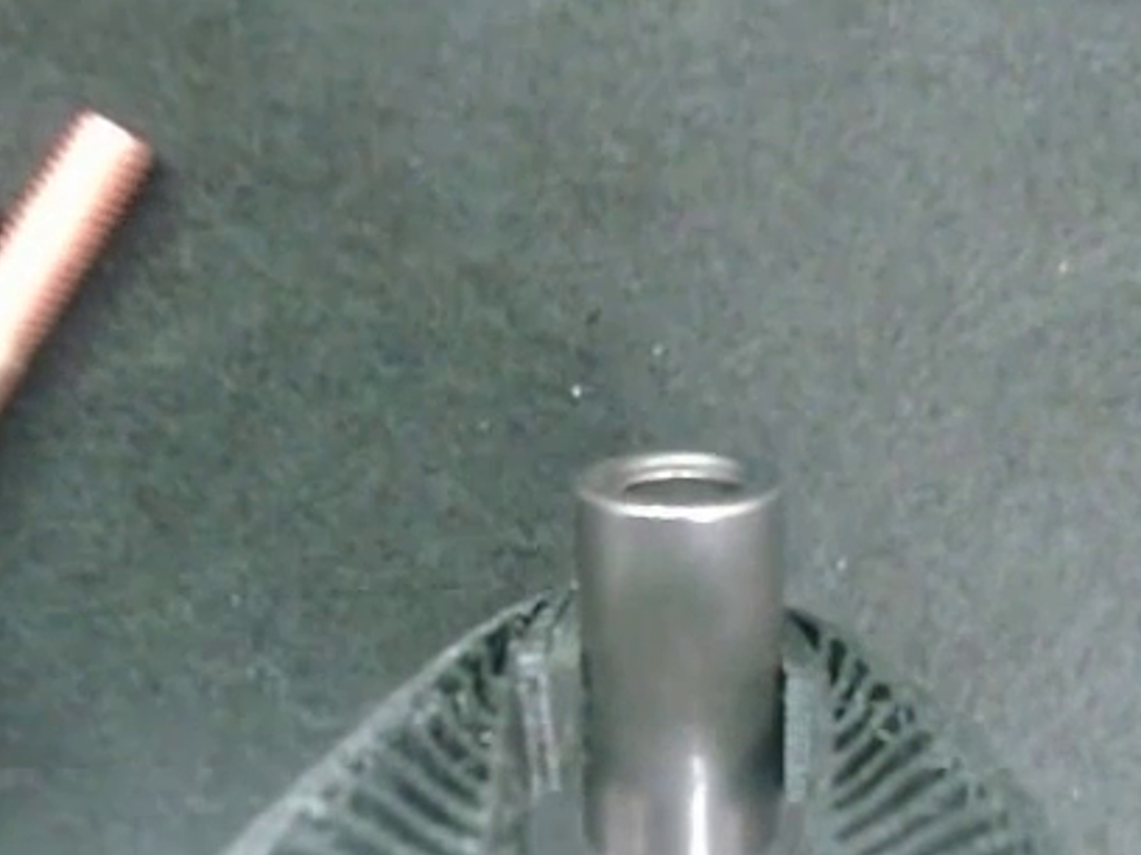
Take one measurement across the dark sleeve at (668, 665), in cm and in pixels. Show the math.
True size ≈ 1.8 cm
Endpoints: (583, 669), (782, 662)
Apparent size = √((782 − 583)² + (669 − 662)²) = 199 px
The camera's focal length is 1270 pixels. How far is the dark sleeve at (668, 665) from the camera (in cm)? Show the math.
Depth = focal length × true size ÷ apparent size = 1270 × 1.8 ÷ 199 = 11.5 cm
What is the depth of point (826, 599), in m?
0.155
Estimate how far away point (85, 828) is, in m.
0.164
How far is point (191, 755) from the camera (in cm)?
16.3
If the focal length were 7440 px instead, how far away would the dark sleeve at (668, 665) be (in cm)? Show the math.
Depth = focal length × true size ÷ apparent size = 7440 × 1.8 ÷ 199 = 67.3 cm
